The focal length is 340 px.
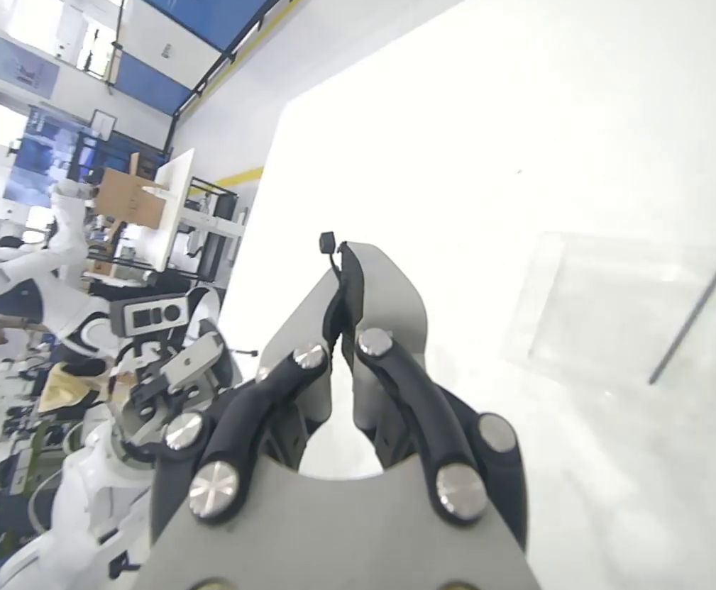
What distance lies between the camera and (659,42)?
8.46 inches

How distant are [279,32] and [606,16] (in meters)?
2.968

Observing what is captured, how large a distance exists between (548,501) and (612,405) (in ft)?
0.253

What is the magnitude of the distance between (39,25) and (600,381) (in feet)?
19.408

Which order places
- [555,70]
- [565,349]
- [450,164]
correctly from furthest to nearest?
[450,164] → [555,70] → [565,349]

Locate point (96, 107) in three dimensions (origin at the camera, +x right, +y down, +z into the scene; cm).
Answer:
(-326.5, -236.5, 370.0)

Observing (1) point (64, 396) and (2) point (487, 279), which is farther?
(1) point (64, 396)

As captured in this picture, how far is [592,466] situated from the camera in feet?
0.701

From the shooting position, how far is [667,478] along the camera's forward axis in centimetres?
19.0

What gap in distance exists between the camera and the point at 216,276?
2.173m

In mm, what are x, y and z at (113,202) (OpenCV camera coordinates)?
(-1137, -440, 1421)

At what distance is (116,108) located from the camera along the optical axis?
12.540ft

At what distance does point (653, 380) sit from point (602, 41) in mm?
254

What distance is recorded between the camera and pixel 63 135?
3621 mm

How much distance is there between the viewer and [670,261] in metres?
0.201

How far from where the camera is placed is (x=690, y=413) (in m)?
0.187

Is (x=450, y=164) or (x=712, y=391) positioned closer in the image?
(x=712, y=391)

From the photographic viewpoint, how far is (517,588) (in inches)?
2.00

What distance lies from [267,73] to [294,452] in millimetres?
3037

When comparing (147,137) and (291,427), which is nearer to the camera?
(291,427)

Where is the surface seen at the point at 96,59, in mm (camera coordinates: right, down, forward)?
(-3289, -2985, 3684)

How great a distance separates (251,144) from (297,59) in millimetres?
681

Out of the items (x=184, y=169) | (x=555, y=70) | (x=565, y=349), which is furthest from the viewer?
(x=184, y=169)
